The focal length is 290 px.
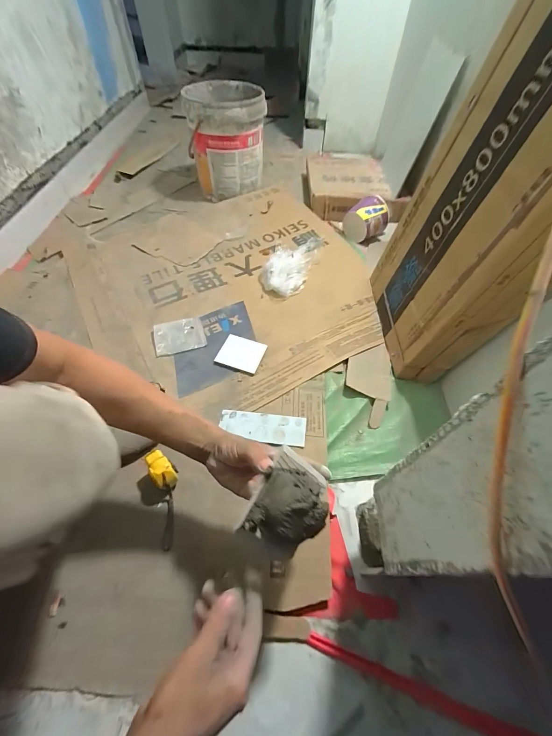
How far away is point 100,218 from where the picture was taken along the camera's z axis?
3.874 ft

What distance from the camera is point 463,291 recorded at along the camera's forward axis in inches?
21.65

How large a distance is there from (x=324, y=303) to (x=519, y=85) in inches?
21.82

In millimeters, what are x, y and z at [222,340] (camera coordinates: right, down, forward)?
(-151, -78, 807)

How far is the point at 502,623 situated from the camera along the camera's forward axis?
0.432m

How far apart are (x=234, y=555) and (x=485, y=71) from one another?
1034 millimetres

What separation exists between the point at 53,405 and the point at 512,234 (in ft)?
2.061

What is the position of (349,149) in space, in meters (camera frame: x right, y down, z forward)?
(0.469, -1.401, 1.852)

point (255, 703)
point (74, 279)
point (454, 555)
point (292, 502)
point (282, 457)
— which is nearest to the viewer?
point (454, 555)

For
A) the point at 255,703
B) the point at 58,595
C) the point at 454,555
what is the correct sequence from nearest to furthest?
the point at 454,555
the point at 255,703
the point at 58,595

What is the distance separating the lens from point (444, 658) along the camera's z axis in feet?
1.482

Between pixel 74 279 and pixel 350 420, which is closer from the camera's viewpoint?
pixel 350 420

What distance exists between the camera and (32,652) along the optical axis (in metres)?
0.443

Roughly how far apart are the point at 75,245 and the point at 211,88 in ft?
2.622

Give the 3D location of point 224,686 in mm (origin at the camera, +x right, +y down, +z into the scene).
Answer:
(-52, 318, 288)

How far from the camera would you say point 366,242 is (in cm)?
112.2

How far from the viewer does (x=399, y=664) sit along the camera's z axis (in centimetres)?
45.2

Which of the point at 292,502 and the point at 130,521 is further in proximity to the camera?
the point at 130,521

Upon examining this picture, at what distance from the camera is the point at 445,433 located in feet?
0.927

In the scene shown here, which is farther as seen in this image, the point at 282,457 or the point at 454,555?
the point at 282,457

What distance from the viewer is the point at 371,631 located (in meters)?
0.472

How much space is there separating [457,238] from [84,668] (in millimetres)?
1004

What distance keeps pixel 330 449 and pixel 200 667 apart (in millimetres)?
427
